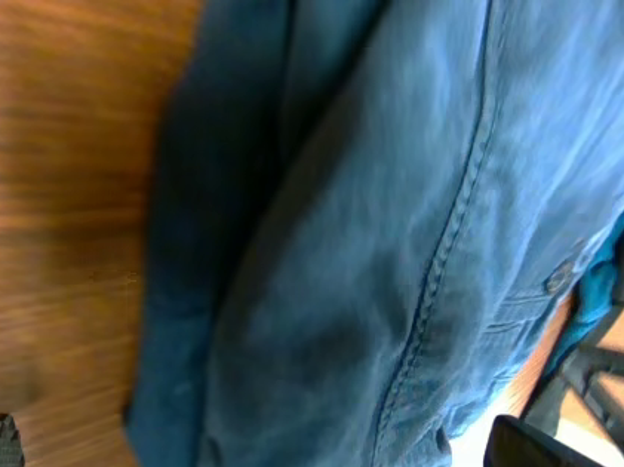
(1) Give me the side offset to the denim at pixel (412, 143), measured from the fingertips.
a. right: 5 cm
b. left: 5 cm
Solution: a
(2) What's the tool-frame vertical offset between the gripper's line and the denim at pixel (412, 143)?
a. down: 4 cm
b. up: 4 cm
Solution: b
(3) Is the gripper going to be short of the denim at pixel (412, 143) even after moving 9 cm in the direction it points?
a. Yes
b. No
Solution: b
